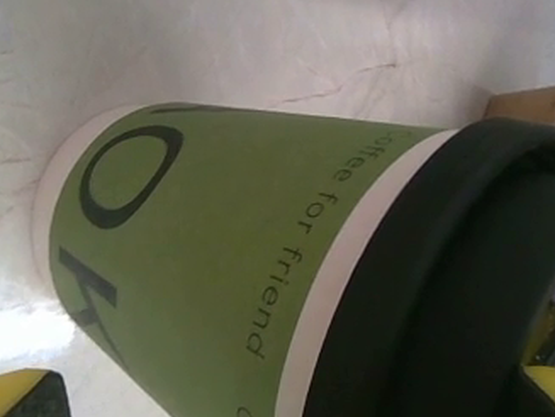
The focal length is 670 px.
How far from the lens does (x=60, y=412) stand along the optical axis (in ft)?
0.31

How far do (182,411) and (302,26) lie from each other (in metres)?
0.14

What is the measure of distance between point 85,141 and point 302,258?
0.09 m

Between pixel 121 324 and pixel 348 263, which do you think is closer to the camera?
pixel 348 263

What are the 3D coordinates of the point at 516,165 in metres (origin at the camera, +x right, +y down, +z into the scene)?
(0.038, -0.007, 0.105)

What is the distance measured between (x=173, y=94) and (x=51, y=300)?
2.57 inches

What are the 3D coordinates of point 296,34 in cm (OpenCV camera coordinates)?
(0.6, -5.8, 22.0)

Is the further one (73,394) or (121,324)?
(73,394)

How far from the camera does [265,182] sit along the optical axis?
11.6cm

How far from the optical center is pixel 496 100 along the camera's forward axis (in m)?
0.34

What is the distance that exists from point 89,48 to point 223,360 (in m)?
0.10

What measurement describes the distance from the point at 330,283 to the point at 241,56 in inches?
4.95

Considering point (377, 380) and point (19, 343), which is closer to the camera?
point (377, 380)

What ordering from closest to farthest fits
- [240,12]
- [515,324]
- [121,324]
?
[515,324] < [121,324] < [240,12]

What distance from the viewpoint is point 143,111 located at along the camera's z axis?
0.556ft

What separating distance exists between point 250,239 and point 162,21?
0.09 m

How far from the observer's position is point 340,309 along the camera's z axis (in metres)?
0.09

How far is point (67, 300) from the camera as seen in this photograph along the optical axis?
16.1cm

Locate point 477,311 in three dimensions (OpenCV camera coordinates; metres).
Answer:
(0.026, 0.013, 0.089)

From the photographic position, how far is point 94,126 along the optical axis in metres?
0.17

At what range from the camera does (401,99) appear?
0.913ft

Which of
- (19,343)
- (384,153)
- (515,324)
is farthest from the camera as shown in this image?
(19,343)

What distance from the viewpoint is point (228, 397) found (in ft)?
0.34
